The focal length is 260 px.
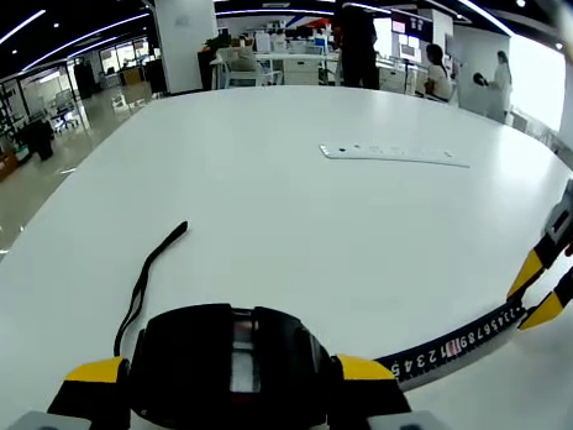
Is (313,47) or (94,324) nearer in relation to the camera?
(94,324)

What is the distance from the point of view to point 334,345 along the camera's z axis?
15.3cm

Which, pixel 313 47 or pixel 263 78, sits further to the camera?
pixel 313 47

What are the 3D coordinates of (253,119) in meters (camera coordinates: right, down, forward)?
(-0.061, -0.196, 0.505)

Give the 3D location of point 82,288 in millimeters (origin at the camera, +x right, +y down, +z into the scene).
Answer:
(-177, 62, 170)

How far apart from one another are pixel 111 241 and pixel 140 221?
3.8 centimetres

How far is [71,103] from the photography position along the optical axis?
362.3 centimetres

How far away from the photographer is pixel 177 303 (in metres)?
0.170

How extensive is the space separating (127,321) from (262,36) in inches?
213.13

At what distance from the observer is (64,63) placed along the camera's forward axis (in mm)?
3446

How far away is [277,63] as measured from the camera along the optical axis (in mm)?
2714

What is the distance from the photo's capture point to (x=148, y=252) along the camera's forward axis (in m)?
0.209

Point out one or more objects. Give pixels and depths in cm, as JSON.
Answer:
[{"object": "black tape measure case", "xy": [232, 373], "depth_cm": 6.5}]

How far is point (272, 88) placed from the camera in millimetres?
792

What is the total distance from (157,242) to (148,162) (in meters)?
0.199

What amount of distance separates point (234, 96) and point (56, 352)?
0.737 metres

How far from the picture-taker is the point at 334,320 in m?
0.167

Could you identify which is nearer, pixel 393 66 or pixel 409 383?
pixel 409 383
